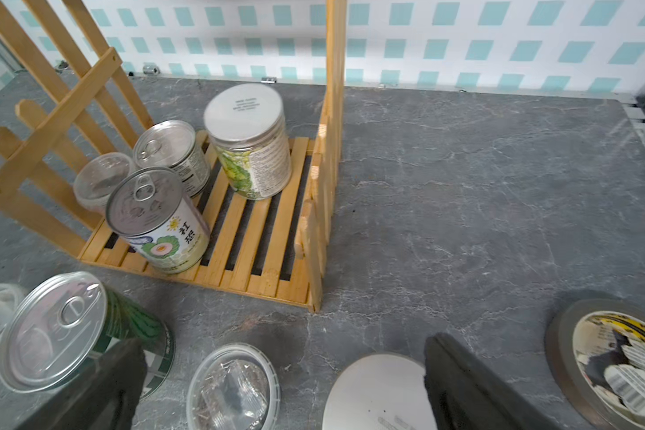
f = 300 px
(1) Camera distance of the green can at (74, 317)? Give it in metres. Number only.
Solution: 0.215
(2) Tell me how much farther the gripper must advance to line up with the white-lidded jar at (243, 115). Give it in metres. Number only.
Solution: 0.250
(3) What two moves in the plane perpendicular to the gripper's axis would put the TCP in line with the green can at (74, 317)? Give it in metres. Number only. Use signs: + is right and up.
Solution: [-0.152, -0.084]
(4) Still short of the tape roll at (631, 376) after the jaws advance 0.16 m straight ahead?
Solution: no
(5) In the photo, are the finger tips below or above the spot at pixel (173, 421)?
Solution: above
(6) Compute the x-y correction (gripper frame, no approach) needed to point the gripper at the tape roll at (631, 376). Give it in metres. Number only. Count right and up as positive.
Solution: [0.277, -0.142]
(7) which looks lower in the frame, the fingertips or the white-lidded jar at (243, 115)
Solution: the fingertips
